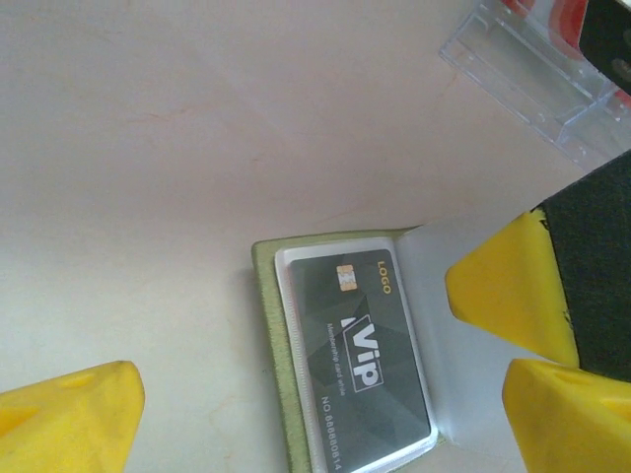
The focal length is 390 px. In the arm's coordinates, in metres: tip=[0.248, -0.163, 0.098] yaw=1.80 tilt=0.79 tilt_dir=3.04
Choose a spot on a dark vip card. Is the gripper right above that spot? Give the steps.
Dark vip card: pixel (371, 409)
Spot straight below the gripper: (271, 368)
Gap right in the image ≈ 0.042 m
Gap up in the image ≈ -0.017 m
Image right, in the arm's axes = (cos(yaw), sin(yaw)) = (cos(1.80), sin(1.80)) = (-0.227, 0.974)
Image up, in the arm's axes = (-sin(yaw), cos(yaw)) = (-0.974, -0.227)
Move = gap right × image right + gap up × image up = 0.042 × (-0.227, 0.974) + (-0.017) × (-0.974, -0.227) = (0.007, 0.045) m
Target = tip + move = (0.248, -0.163) + (0.007, 0.045) = (0.255, -0.118) m
Distance to move = √(0.007² + 0.045²) = 0.046 m
Lined up (within 0.02 m)? 0.046 ≥ 0.02, so no
